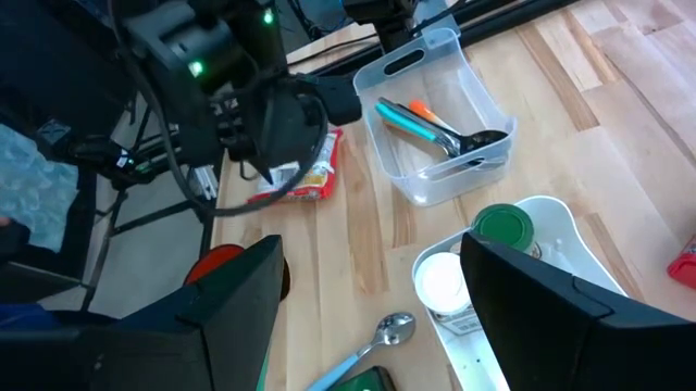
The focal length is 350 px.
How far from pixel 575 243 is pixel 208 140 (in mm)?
337

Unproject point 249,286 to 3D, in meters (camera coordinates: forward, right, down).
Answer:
(0.077, -0.021, 0.020)

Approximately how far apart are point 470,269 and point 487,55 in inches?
18.45

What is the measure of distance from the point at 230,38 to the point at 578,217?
13.95 inches

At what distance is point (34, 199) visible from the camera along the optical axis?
1.995 metres

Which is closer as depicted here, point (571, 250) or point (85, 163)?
point (571, 250)

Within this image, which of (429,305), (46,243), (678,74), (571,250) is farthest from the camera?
(46,243)

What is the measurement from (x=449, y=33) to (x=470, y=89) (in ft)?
0.301

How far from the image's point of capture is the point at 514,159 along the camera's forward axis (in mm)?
404

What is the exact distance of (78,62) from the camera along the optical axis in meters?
2.629

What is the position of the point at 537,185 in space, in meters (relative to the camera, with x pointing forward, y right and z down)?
(0.378, 0.206, -0.008)

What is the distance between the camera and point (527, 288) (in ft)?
0.259

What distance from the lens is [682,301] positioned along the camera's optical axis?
0.928ft

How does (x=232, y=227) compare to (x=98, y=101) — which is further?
(x=98, y=101)

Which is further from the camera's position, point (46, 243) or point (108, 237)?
point (108, 237)

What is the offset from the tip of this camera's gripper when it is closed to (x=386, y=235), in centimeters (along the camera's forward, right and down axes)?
(31.6, 3.8, 3.2)

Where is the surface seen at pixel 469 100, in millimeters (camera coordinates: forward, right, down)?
(471, 164, -124)

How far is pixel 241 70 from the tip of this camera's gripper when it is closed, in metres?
0.221

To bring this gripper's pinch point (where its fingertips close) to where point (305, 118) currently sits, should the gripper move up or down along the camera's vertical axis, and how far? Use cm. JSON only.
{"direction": "up", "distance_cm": 8.5}

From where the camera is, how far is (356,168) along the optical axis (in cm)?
49.7

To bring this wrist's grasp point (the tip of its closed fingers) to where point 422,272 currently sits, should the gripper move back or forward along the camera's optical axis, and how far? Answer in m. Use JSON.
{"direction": "forward", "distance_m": 0.160}

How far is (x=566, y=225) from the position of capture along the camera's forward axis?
11.38 inches

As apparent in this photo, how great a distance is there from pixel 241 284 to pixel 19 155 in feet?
9.132

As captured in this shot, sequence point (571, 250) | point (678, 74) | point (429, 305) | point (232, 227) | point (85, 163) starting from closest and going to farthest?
1. point (429, 305)
2. point (571, 250)
3. point (678, 74)
4. point (232, 227)
5. point (85, 163)

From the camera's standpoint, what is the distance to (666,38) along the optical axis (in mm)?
396

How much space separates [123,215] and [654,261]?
2593 mm

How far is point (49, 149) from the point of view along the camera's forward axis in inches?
23.50
